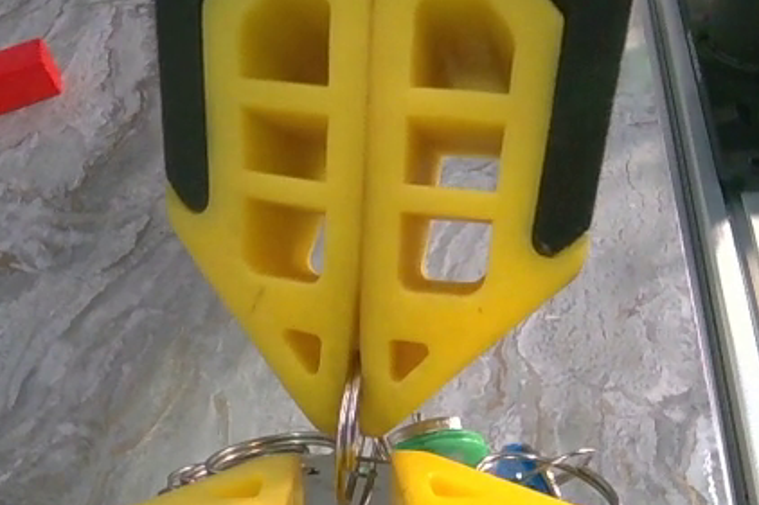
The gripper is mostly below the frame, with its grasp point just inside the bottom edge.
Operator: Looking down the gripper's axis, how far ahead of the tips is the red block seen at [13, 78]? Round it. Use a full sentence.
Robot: Depth-wise, along the approach, the red block seen at [13, 78] lies in front of the fingers by 39cm.
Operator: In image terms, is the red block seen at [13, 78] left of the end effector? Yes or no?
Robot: yes
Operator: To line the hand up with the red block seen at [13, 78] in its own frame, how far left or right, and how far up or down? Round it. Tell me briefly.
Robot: You'd move 21cm left and 4cm down.
